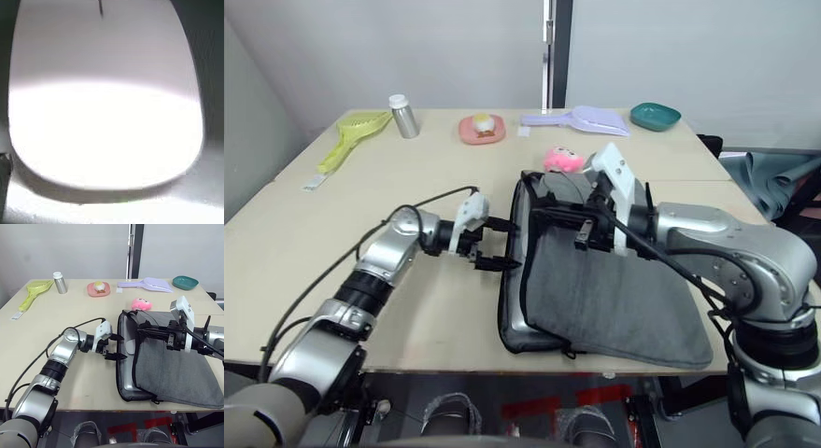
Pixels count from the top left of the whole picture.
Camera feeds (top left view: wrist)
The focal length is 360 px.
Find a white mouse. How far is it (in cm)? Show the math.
Pixel: (103, 82)
Edges: (9, 85), (198, 85)
Apparent size = 198 − 9 = 189 px
Real size ≈ 5.6 cm
Depth = focal length × real size ÷ apparent size = 360 × 5.6 ÷ 189 = 10.7 cm
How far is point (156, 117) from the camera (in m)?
0.099
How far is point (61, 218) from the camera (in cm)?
10.0
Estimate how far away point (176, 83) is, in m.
0.105
